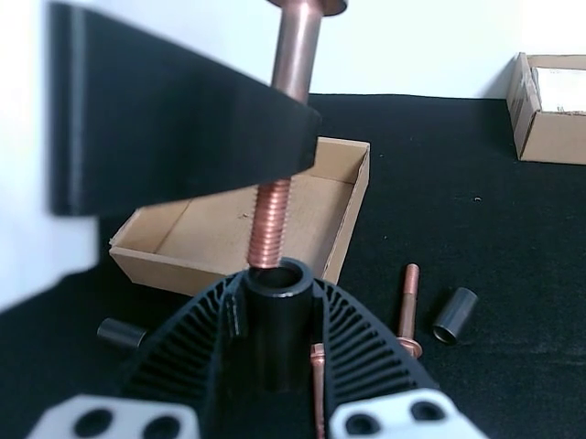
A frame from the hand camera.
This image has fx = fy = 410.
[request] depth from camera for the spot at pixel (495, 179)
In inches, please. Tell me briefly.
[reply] 14.4 in, roughly.
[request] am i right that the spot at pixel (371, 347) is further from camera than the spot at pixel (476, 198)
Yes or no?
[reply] no
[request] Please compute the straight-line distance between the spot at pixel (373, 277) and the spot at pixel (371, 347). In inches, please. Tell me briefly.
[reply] Just about 8.5 in.
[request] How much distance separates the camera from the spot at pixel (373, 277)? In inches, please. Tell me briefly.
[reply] Roughly 12.1 in.
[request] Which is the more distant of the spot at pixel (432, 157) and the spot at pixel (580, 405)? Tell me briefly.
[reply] That would be the spot at pixel (432, 157).
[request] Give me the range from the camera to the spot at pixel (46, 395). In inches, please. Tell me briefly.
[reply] It's roughly 10.8 in from the lens.
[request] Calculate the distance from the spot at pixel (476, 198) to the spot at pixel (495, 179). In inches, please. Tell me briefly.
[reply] 1.2 in or so.
